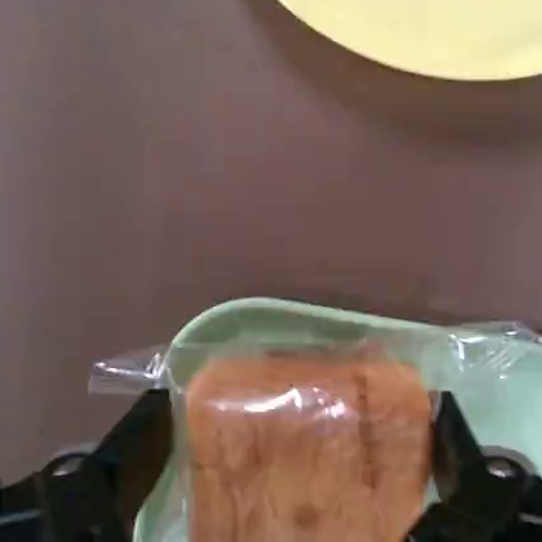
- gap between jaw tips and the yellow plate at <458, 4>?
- approximately 140 millimetres
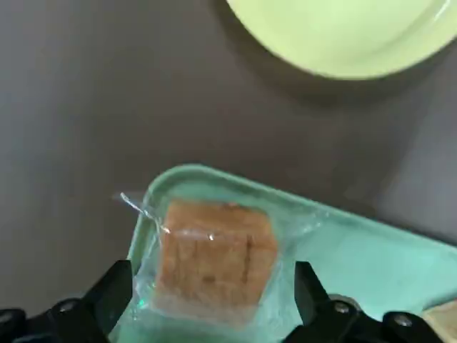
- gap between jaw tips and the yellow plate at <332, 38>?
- approximately 159 millimetres
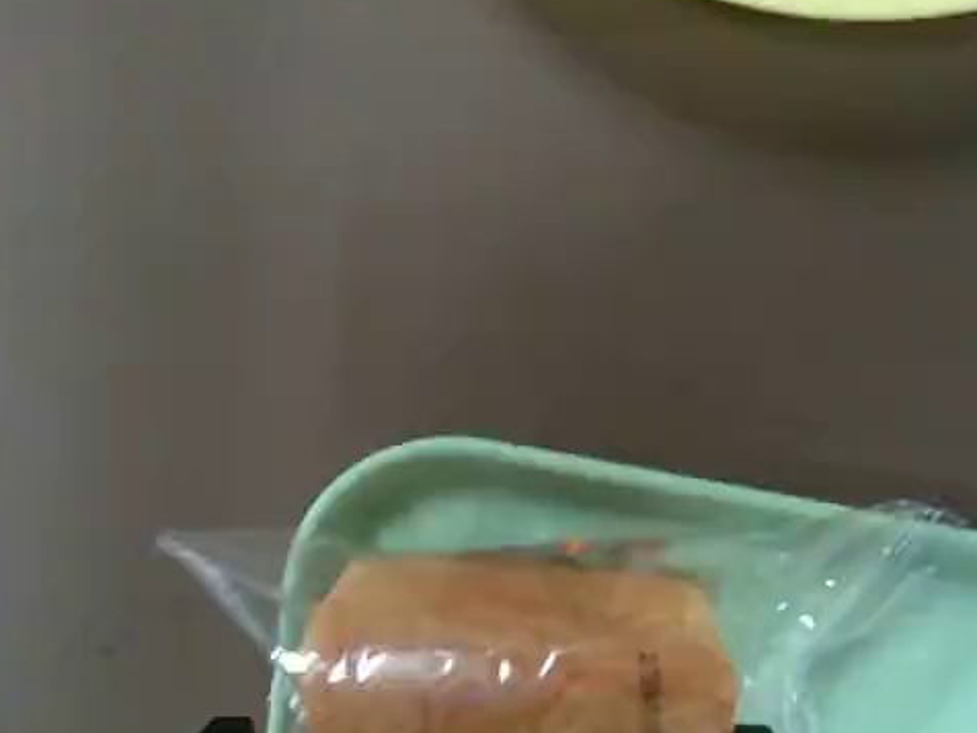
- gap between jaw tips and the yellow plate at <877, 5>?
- approximately 144 millimetres
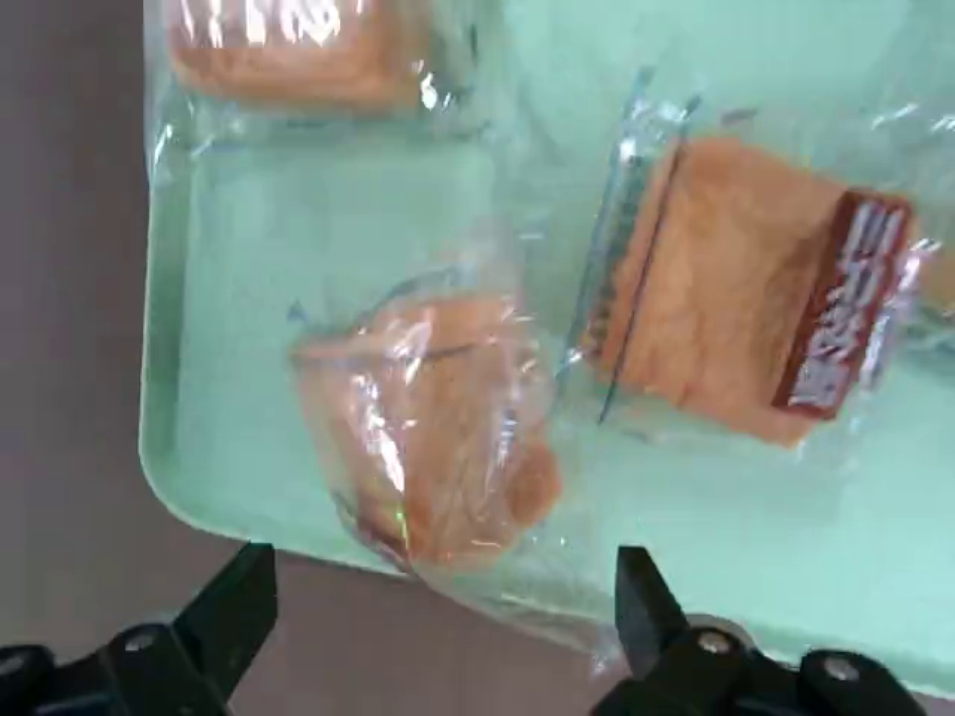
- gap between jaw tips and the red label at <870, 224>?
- approximately 143 millimetres
